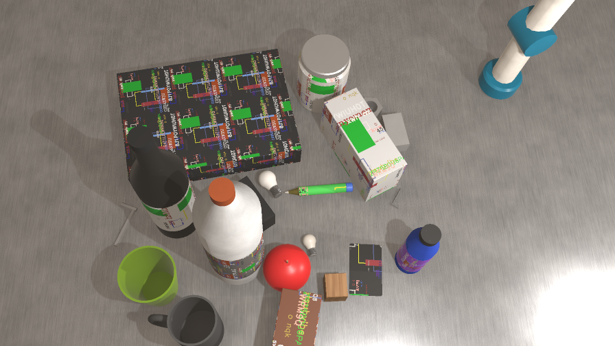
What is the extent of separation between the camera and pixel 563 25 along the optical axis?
116.9cm

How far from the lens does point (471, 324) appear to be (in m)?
0.925

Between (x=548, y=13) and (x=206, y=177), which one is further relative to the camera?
(x=206, y=177)

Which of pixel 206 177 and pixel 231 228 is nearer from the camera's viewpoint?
pixel 231 228

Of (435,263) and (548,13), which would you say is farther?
(435,263)

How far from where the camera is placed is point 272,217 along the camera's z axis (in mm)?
934

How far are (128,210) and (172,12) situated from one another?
1.353ft

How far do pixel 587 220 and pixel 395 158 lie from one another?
37.1 centimetres

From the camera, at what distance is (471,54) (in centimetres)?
113.0

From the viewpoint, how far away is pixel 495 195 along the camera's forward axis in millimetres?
1015

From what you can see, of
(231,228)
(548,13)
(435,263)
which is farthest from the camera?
(435,263)

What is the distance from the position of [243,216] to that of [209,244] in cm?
6.7

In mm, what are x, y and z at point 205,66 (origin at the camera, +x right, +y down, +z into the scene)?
(-181, -188, 1024)

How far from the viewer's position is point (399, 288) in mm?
942

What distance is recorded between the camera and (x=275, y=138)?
976 mm

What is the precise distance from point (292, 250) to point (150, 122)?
32.9 cm

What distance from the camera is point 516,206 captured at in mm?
1009

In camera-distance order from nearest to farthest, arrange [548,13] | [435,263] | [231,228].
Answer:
1. [231,228]
2. [548,13]
3. [435,263]

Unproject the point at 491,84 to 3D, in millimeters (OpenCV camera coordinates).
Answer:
(339, -163, 1066)

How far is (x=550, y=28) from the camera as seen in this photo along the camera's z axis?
921 mm

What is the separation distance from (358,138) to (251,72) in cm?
23.7

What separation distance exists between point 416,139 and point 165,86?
457mm

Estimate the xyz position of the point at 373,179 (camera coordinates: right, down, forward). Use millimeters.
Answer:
(103, 10, 910)
